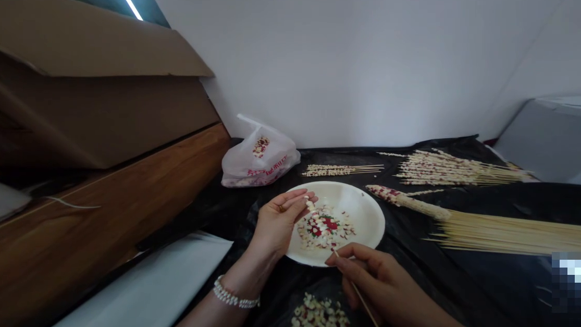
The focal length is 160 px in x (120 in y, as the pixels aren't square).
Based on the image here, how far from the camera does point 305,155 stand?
635 mm

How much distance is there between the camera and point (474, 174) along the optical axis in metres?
0.374

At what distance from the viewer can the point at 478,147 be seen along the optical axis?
0.446 m

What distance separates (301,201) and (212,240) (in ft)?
0.730

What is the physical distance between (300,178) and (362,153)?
270 millimetres

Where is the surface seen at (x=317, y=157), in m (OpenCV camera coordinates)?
(0.104, -0.030, 0.604)

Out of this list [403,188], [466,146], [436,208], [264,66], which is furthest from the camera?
[264,66]

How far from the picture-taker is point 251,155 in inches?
16.74

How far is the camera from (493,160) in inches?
16.29

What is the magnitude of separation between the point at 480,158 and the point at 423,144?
15.9 centimetres

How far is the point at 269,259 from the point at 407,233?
256 millimetres

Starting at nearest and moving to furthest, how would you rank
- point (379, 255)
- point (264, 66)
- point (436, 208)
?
point (379, 255), point (436, 208), point (264, 66)

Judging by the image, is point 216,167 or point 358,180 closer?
point 358,180

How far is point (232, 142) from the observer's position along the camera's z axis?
696 mm

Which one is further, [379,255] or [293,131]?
[293,131]

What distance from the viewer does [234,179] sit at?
493 millimetres

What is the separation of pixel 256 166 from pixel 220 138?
28.7 centimetres

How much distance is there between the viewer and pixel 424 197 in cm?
35.6

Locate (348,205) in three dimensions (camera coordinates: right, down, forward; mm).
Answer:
(140, 133, 382)

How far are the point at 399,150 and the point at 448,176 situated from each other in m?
0.209

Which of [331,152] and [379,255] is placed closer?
[379,255]

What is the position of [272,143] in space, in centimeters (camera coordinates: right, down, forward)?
(-4.6, -6.7, 42.8)

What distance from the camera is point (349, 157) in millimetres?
571
